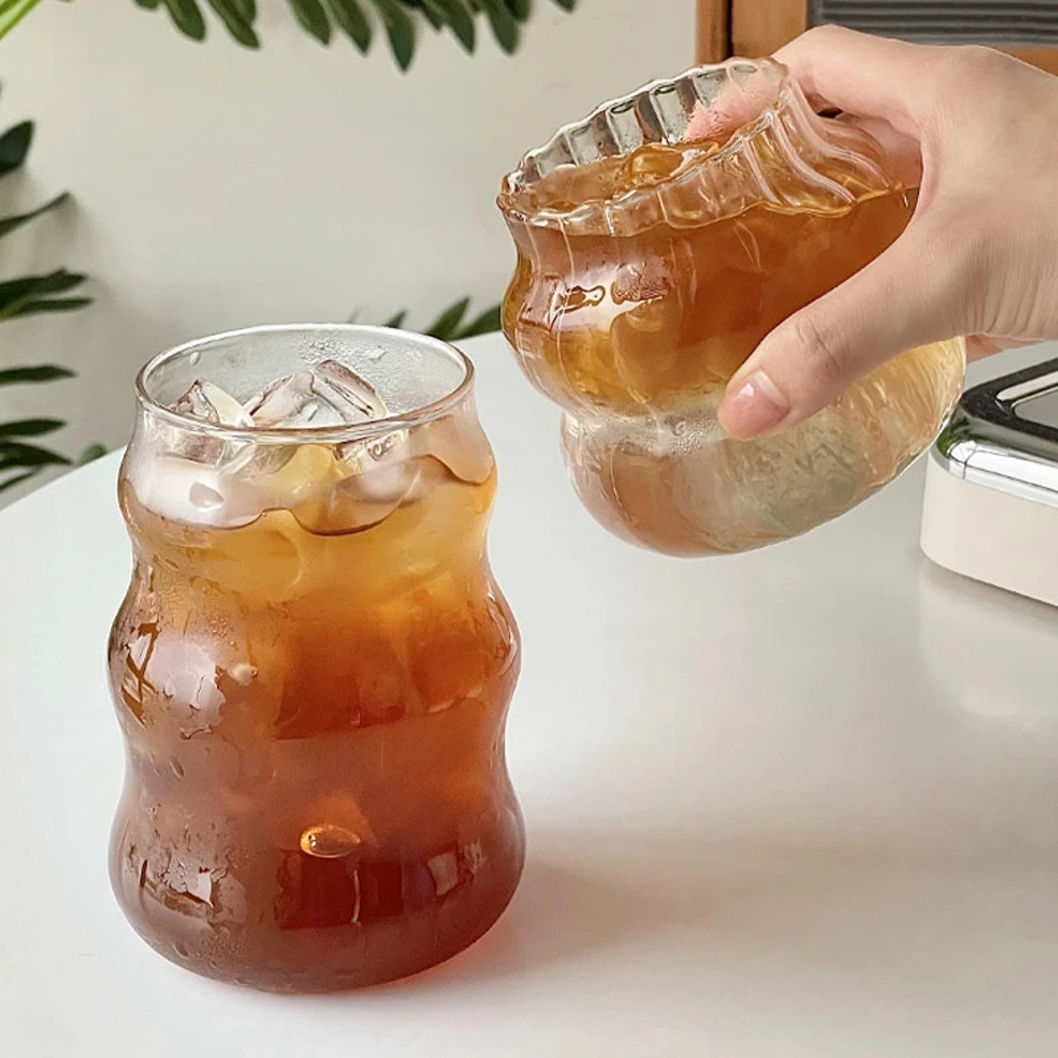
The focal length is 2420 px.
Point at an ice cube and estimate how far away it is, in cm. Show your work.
Position in the image: (316, 400)
Edge pixels: (246, 406), (377, 394)
Apparent size = sqrt((377 - 246)^2 + (406 - 394)^2) = 132 px
True size ≈ 2.6 cm
Distance = focal length * true size / apparent size = 2420 * 2.6 / 132 = 47.7 cm
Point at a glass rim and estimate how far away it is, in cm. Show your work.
Position in the image: (307, 431)
Edge pixels: (138, 392), (471, 384)
Apparent size = sqrt((471 - 138)^2 + (392 - 384)^2) = 333 px
True size ≈ 6.2 cm
Distance = focal length * true size / apparent size = 2420 * 6.2 / 333 = 45.1 cm
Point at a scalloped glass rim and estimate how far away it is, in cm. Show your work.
Position in the image: (648, 128)
Edge pixels: (497, 200), (788, 70)
Apparent size = sqrt((788 - 497)^2 + (200 - 70)^2) = 319 px
True size ≈ 7.0 cm
Distance = focal length * true size / apparent size = 2420 * 7.0 / 319 = 53.1 cm
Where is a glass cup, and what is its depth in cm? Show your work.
Position in the image: (311, 660)
Edge pixels: (306, 327), (316, 988)
Apparent size = sqrt((316 - 306)^2 + (988 - 327)^2) = 661 px
True size ≈ 12.7 cm
Distance = focal length * true size / apparent size = 2420 * 12.7 / 661 = 46.5 cm
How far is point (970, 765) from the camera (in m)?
0.55
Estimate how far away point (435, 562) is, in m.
0.47
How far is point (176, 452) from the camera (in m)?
0.46
